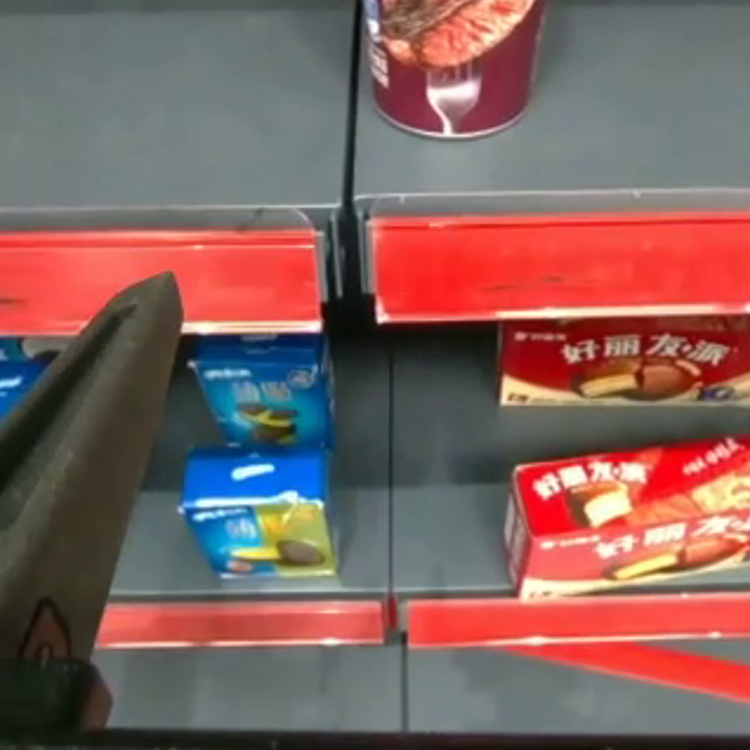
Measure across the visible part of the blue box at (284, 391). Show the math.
Real span ~ 9.6 cm
Edge pixels: (204, 391), (329, 391)
Span in pixels = 329 - 204 = 125 px
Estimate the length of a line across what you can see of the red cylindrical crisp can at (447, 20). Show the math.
Real span ~ 6.2 cm
Edge pixels: (366, 20), (541, 20)
Span in pixels = 541 - 366 = 175 px
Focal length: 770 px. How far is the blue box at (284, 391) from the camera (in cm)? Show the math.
Depth = focal length * real span / span in pixels = 770 * 9.6 / 125 = 59.1 cm
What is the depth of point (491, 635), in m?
0.593
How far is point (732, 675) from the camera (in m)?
0.859
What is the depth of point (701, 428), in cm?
66.5
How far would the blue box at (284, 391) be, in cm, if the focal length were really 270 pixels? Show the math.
Depth = focal length * real span / span in pixels = 270 * 9.6 / 125 = 20.7 cm
